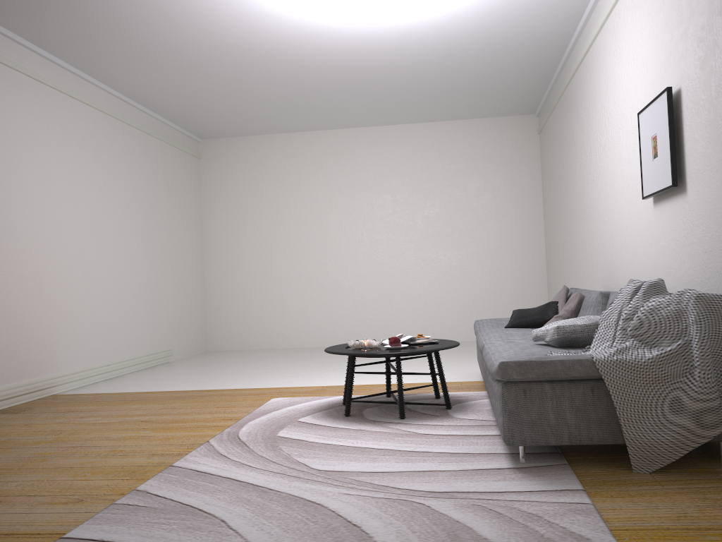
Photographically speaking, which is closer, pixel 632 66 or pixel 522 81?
pixel 632 66

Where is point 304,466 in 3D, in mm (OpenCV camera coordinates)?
(-395, 939, 3021)

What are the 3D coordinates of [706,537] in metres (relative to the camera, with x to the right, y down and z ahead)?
(1.04, 0.86, 2.02)

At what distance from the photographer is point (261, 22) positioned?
17.9 feet

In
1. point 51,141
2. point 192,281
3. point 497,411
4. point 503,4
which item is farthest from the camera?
point 192,281

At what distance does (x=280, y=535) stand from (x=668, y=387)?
1736mm

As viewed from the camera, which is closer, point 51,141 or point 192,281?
point 51,141

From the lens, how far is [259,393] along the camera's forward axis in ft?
17.3

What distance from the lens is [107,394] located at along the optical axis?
18.4ft

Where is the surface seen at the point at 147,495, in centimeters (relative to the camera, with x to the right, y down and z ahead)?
(-103, 96, 270)

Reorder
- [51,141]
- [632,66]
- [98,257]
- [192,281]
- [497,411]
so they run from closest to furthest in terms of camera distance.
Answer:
[497,411] < [632,66] < [51,141] < [98,257] < [192,281]

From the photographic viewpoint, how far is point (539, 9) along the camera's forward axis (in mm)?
5466

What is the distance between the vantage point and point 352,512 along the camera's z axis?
7.77 feet

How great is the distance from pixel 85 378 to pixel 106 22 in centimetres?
339

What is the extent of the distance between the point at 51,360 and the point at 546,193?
6.31 m

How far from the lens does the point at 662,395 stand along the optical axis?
8.92 ft

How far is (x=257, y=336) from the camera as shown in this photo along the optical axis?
30.7ft

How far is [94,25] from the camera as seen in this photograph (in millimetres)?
5355

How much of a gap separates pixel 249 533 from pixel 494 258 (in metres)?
7.18

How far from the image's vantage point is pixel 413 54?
21.0 feet

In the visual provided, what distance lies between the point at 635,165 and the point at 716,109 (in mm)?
1374

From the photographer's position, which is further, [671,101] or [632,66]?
[632,66]

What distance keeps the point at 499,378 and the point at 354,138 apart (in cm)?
694
